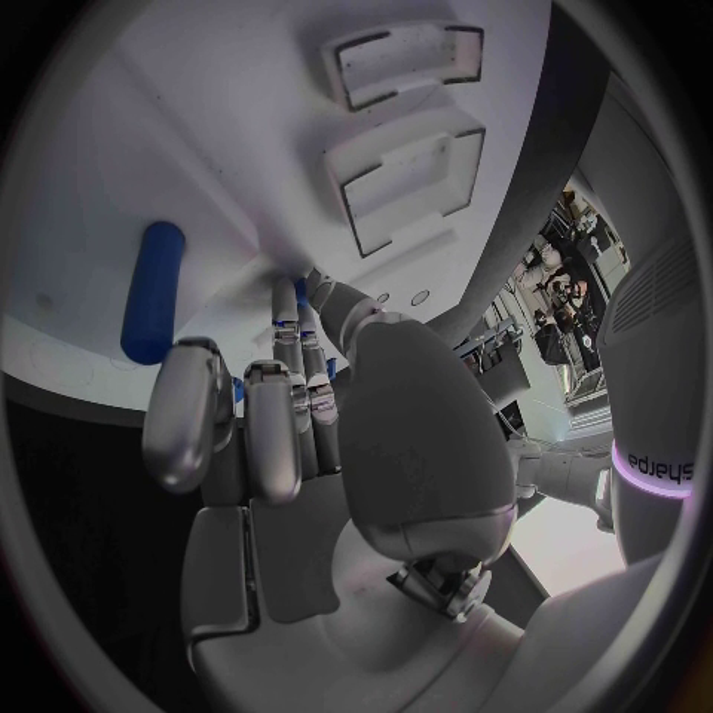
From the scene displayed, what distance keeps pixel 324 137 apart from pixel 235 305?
0.311 ft

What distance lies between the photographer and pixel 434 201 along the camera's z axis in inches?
3.63

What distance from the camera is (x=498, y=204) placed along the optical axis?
12.5 centimetres

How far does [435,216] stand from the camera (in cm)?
9.3

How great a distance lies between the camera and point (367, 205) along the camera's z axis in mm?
95

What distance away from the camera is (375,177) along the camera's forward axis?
83mm

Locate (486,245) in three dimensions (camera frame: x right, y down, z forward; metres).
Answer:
(0.152, -0.099, 0.183)

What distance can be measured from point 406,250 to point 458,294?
0.518 ft

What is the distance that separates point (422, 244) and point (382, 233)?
0.061 meters

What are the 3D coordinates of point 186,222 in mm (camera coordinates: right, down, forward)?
(-61, -39, 53)

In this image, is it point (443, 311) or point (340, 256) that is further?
point (443, 311)

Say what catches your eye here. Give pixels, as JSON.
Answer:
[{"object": "blue cylinder", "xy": [155, 290]}]

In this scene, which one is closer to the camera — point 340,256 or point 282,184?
point 282,184

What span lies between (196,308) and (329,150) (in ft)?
0.290

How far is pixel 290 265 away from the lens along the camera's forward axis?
111mm

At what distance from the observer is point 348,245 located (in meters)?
0.116

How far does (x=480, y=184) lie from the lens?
103 mm

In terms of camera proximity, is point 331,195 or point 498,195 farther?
point 498,195
